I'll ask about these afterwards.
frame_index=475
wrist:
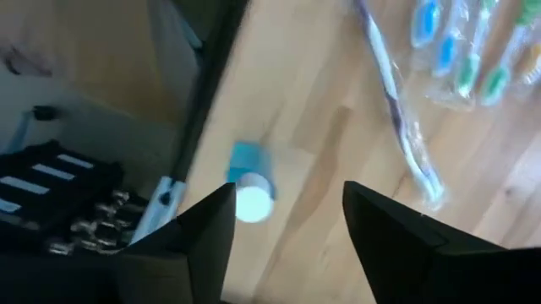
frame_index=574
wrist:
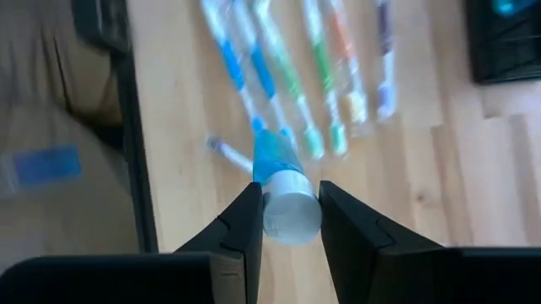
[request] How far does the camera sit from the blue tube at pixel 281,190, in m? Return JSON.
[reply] {"result_m": 0.099}
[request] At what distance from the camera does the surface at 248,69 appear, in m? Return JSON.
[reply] {"result_m": 0.291}
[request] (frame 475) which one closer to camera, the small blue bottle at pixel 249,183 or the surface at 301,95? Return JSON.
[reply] {"result": "small blue bottle at pixel 249,183"}
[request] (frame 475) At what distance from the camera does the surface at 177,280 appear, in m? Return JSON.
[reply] {"result_m": 0.051}
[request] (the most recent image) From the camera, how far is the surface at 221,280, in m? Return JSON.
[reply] {"result_m": 0.039}
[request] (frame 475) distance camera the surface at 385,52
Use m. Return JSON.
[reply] {"result_m": 0.208}
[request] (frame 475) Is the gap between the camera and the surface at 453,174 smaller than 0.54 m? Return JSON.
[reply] {"result": true}
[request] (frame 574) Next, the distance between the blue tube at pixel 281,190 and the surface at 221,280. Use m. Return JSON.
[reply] {"result_m": 0.061}
